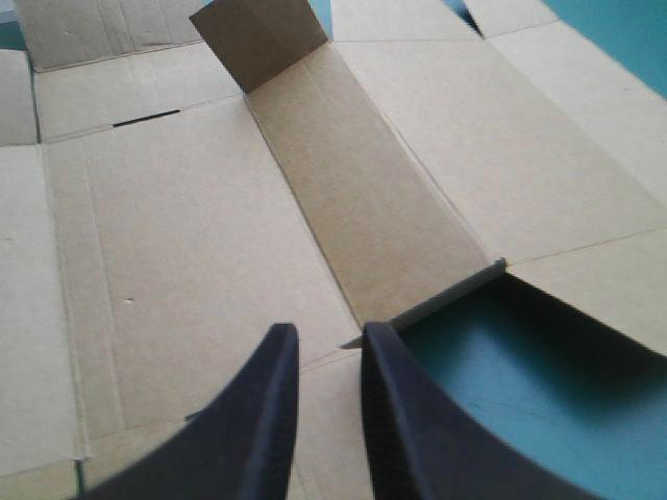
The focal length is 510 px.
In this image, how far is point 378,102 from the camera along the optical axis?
19.04 inches

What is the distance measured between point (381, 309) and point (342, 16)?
0.369m

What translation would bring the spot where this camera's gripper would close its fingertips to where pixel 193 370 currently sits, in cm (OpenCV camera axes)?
(-8.9, 6.2, 21.1)

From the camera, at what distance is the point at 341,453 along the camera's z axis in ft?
0.983

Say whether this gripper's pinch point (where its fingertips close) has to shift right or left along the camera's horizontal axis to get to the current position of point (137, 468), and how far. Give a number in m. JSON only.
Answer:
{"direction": "left", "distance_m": 0.025}

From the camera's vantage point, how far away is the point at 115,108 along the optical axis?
0.489 meters

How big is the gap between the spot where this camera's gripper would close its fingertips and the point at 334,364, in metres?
0.220

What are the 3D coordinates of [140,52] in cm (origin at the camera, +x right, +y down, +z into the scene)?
(-19.9, -18.1, 54.5)

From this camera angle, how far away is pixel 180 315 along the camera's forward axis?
35.5 centimetres

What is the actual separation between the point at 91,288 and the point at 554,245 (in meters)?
0.338

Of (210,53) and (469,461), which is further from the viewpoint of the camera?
(210,53)

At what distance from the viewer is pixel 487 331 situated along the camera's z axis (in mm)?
344

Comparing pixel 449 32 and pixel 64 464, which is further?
pixel 449 32

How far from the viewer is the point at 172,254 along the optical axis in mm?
386

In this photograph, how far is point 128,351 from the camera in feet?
1.115

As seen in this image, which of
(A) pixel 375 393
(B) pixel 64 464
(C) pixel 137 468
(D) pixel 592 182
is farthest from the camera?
(D) pixel 592 182

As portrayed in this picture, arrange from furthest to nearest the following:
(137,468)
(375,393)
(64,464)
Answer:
(64,464) > (375,393) > (137,468)

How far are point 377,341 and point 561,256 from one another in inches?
12.39

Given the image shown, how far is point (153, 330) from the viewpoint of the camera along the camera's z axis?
1.142ft

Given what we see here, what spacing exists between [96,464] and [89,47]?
1.371ft

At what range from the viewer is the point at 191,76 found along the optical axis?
519mm

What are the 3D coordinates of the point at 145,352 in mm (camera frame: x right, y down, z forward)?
(-120, 84, 339)

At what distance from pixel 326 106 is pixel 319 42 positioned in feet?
0.241

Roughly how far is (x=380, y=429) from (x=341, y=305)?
0.267 metres

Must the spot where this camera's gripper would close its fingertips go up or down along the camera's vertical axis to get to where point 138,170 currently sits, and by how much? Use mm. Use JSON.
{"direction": "up", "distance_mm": 78}

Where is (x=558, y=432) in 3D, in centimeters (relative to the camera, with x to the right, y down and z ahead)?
(13.3, 12.2, 30.3)

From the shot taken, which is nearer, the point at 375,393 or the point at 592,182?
the point at 375,393
